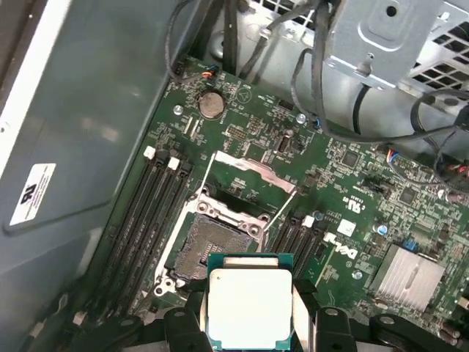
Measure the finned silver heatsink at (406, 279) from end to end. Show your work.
True size ≈ 4.8 cm
Opposite edges: (379, 267), (433, 292)
Apparent size = sqrt((433 - 379)^2 + (292 - 267)^2) = 60 px
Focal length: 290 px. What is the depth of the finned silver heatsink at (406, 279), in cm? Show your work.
Distance = focal length * true size / apparent size = 290 * 4.8 / 60 = 23.2 cm
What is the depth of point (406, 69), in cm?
15.9
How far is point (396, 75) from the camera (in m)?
0.159
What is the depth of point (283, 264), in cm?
14.9
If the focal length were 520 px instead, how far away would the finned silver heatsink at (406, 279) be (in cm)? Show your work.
Distance = focal length * true size / apparent size = 520 * 4.8 / 60 = 41.6 cm
